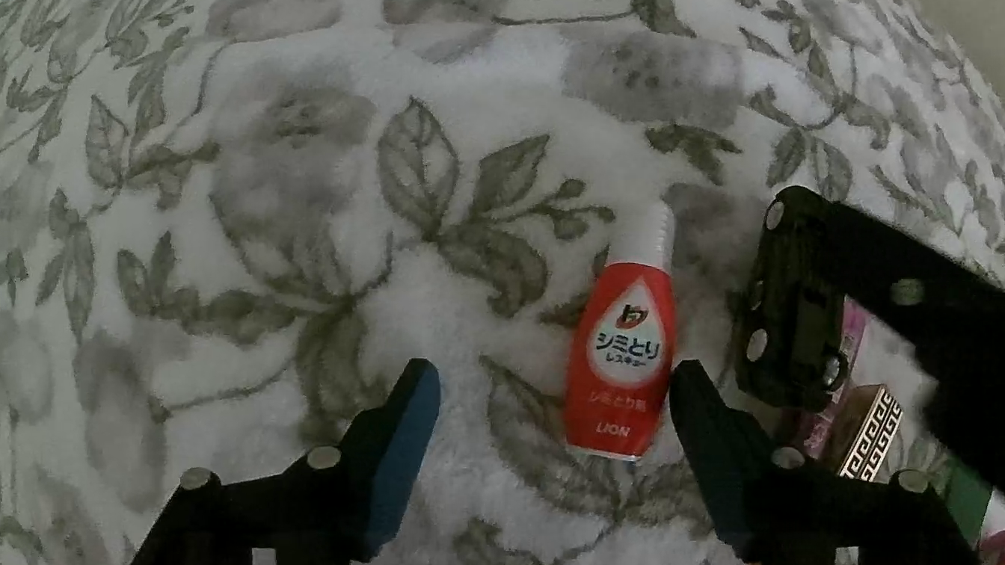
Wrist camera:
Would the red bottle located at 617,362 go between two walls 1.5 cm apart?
Nope

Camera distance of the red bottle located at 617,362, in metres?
I'd say 0.116 m.

